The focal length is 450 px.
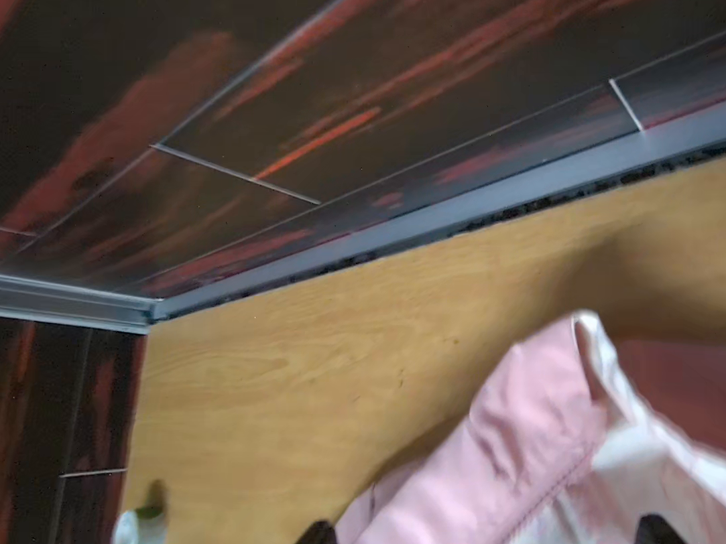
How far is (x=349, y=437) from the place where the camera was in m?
0.349

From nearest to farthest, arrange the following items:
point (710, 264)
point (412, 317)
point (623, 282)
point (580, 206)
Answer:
point (710, 264) → point (623, 282) → point (580, 206) → point (412, 317)

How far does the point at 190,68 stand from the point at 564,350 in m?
0.207

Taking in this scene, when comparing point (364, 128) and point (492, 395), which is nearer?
point (492, 395)

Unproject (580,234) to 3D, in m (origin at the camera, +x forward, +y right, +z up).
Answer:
(0.238, 0.125, 0.020)

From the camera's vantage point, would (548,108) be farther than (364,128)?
No

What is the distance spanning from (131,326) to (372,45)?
2.092ft

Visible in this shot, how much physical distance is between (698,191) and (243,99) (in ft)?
0.762

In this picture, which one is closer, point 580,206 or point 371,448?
point 580,206

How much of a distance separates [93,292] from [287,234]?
1.225ft

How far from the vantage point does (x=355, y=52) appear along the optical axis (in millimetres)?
207

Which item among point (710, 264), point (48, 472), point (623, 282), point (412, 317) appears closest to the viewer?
point (710, 264)

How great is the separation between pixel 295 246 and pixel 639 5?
35.7 cm

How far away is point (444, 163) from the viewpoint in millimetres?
292

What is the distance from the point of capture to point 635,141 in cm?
23.3

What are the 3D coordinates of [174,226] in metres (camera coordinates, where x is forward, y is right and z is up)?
(0.430, -0.147, 0.034)

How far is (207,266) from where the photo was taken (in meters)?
0.542

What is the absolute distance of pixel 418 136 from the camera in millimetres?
265

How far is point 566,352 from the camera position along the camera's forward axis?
19.0 centimetres

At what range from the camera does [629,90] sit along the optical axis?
0.675ft

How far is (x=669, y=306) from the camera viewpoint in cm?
19.4

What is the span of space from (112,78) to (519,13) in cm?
18.6

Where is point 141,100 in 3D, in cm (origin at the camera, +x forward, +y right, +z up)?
(25.8, -10.2, 7.8)
